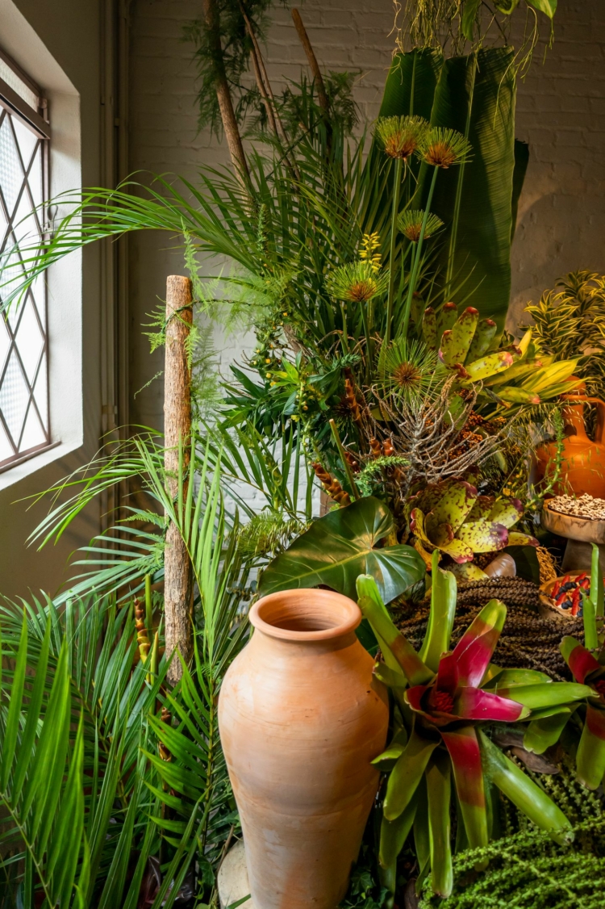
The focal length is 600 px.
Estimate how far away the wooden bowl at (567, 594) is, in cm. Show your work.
Endpoints: (539, 588), (589, 588)
Real size ≈ 9.9 cm
Size in the image = 589 - 539 = 50 px
Depth = focal length × real size / size in the image = 600 × 9.9 / 50 = 118.8 cm
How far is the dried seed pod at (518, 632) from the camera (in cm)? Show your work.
Endpoints: (418, 602), (582, 640)
Real size ≈ 28.5 cm
Size in the image = √((582 - 418)² + (640 - 602)²) = 168 px
Depth = focal length × real size / size in the image = 600 × 28.5 / 168 = 101.8 cm
